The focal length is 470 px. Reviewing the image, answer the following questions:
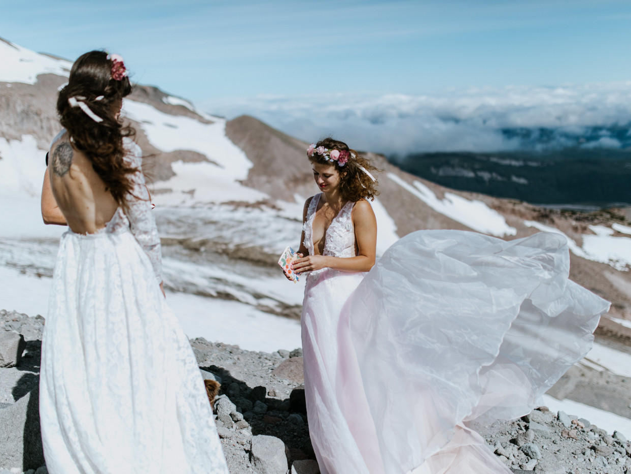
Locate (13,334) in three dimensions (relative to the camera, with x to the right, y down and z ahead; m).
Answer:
(-2.87, 0.92, 4.51)

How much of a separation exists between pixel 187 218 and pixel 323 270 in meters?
19.1

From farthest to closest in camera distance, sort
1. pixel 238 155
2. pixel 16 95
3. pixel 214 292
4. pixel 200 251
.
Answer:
pixel 238 155 > pixel 16 95 > pixel 200 251 > pixel 214 292

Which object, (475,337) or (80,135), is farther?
(475,337)

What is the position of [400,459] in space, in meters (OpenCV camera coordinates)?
(0.55, 1.42, 3.03)

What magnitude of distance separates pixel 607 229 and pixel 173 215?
3525 cm

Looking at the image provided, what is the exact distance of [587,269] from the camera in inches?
1216

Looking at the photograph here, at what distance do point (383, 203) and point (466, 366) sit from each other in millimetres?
30567

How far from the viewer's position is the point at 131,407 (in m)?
2.60

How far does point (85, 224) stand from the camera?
255 centimetres

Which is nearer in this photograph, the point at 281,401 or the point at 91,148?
the point at 91,148

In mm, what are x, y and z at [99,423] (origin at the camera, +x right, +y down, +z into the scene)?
(-1179, 1017, 2585)

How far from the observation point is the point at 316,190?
32.7 metres

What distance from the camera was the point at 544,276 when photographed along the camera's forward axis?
3.52m

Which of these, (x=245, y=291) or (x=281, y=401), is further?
(x=245, y=291)

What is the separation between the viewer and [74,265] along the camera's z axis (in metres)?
2.66

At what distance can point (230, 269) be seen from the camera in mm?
16116

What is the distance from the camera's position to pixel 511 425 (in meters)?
4.89

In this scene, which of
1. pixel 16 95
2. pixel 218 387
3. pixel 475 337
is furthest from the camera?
pixel 16 95

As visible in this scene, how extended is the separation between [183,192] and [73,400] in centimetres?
2538

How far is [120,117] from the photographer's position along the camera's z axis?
2604 mm

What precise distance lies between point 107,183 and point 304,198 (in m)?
29.6

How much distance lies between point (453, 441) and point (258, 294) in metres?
11.1
